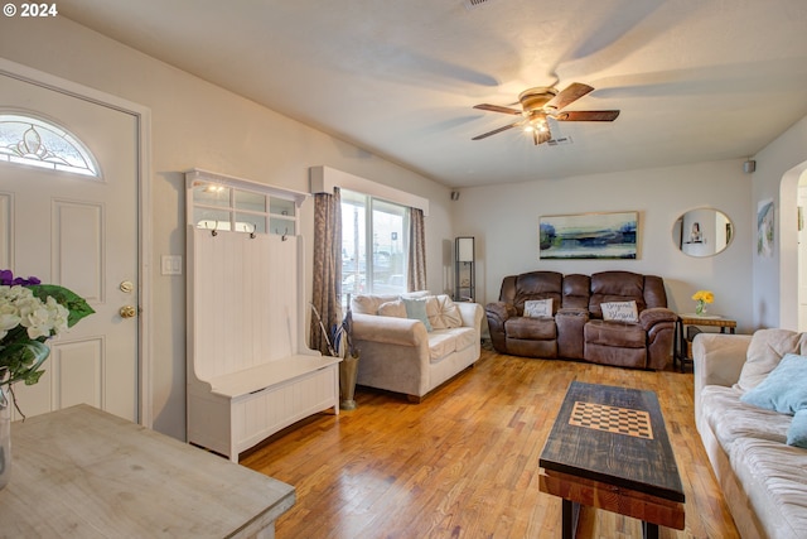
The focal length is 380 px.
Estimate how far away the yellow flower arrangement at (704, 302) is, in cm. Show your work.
Edges: (702, 290), (702, 315)
Real span ≈ 29.3 cm
Apparent span = 315 - 290 = 25 px
Depth = focal length × real span / apparent span = 380 × 29.3 / 25 = 445.4 cm
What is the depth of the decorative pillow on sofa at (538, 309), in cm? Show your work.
Edges: (523, 308), (553, 308)
Real span ≈ 39.4 cm
Apparent span = 553 - 523 = 30 px
Depth = focal length × real span / apparent span = 380 × 39.4 / 30 = 499.1 cm
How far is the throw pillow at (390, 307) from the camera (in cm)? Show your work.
Edges: (377, 310), (406, 312)
Real span ≈ 28.2 cm
Apparent span = √((406 - 377)² + (312 - 310)²) = 29 px
Depth = focal length × real span / apparent span = 380 × 28.2 / 29 = 369.5 cm
